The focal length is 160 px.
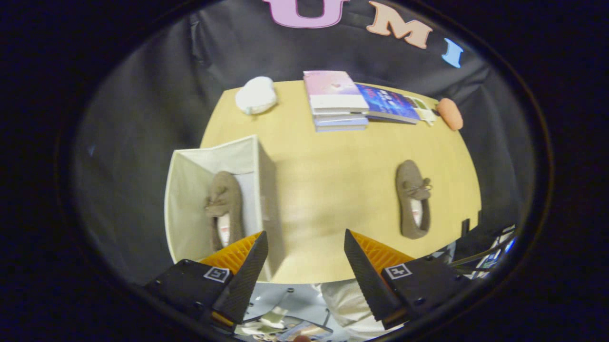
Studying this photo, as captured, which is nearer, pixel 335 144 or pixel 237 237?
pixel 237 237

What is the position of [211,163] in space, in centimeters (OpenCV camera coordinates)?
(-22.0, -3.6, 30.2)

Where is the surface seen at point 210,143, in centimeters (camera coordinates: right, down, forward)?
(-33.1, -13.1, 43.9)

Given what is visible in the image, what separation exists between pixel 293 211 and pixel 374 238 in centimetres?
21.8

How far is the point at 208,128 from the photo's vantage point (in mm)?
465

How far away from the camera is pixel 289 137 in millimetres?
441

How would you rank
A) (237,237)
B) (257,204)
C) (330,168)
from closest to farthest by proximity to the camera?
(257,204) < (237,237) < (330,168)

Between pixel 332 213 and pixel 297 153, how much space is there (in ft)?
0.66

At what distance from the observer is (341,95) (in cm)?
38.8

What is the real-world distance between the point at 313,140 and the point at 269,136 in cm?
13.3

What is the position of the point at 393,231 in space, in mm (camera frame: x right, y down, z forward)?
(222, 161, 341)

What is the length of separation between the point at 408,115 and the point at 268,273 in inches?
25.39

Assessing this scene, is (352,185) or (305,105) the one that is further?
(305,105)

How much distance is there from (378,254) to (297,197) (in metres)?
0.29

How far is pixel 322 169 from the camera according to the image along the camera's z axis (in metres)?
0.40

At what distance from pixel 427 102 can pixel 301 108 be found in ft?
2.40

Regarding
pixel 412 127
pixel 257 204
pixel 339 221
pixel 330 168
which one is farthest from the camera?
pixel 412 127

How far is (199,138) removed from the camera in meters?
0.65

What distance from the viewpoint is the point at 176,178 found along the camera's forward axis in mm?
243

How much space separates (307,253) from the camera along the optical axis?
0.32 meters

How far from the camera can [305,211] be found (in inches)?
14.13

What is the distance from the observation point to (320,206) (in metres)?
0.36

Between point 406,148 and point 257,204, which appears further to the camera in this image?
point 406,148
